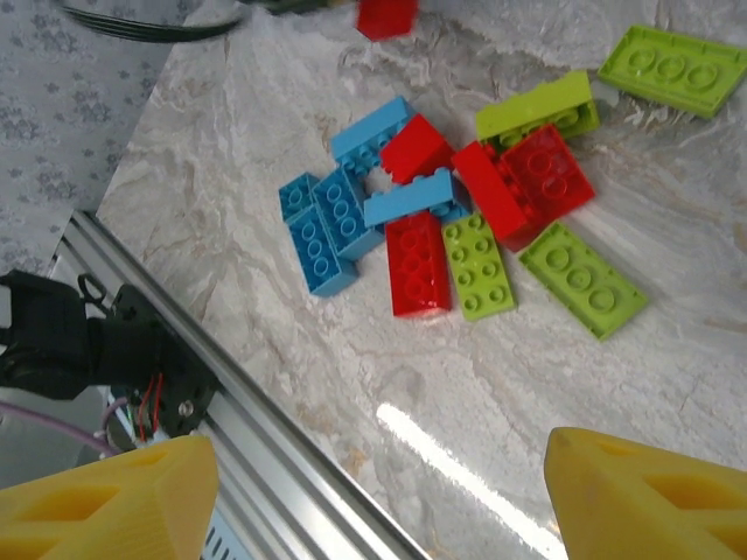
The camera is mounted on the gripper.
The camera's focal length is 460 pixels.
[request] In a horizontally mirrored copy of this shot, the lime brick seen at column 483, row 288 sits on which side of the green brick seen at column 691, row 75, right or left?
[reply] right
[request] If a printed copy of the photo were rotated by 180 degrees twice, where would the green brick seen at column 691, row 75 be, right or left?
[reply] right
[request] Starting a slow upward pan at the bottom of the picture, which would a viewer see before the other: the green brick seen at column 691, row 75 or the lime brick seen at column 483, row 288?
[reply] the lime brick
